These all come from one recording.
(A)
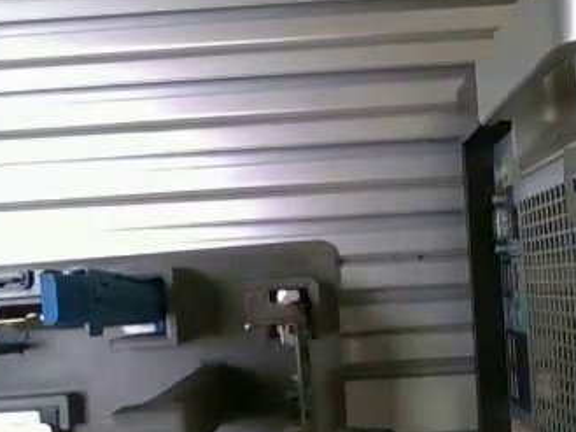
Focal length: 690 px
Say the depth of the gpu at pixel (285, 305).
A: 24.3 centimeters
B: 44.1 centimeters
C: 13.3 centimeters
A
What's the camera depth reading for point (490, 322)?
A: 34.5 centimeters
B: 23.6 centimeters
A
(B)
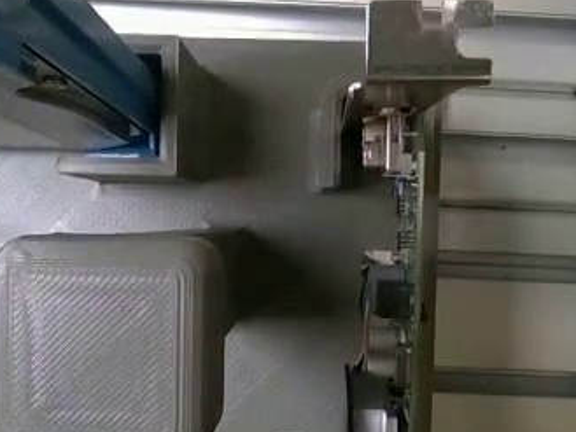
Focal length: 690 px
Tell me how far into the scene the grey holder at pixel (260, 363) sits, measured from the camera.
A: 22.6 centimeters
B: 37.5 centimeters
A
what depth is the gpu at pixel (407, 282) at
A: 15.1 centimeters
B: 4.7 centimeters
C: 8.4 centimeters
A
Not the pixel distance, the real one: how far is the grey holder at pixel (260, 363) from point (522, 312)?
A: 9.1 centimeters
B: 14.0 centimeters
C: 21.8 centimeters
A
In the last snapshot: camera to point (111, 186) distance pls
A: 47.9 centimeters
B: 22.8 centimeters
B
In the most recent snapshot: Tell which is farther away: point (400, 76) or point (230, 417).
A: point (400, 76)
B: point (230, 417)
B
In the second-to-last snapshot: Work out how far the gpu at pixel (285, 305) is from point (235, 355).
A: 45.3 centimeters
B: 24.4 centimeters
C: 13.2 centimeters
C
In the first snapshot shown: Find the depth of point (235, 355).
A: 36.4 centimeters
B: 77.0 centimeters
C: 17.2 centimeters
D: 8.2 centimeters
A
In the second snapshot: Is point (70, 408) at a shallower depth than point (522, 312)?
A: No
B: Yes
B
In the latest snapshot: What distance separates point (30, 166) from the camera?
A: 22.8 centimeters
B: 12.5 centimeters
A
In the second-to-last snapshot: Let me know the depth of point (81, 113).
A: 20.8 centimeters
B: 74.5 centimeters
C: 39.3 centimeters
C
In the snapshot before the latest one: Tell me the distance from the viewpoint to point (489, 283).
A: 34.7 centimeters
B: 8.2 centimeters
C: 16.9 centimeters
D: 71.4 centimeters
A
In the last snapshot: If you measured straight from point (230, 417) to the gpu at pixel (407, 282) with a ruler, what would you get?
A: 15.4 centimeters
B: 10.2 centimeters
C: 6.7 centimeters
B
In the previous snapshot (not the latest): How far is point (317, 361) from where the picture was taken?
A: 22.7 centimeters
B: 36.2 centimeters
B
